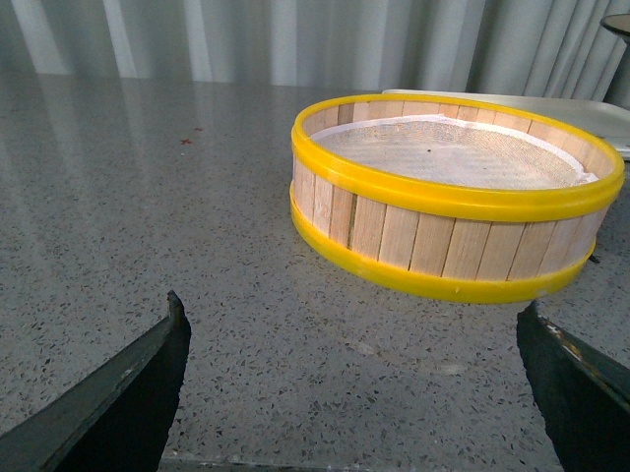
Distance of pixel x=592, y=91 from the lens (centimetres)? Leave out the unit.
70.9
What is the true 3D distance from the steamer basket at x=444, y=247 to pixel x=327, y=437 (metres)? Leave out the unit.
0.109
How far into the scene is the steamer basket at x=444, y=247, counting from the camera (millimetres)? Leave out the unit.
203
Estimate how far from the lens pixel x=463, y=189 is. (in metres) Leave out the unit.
0.189
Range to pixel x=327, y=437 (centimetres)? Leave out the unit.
14.9
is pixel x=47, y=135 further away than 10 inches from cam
yes
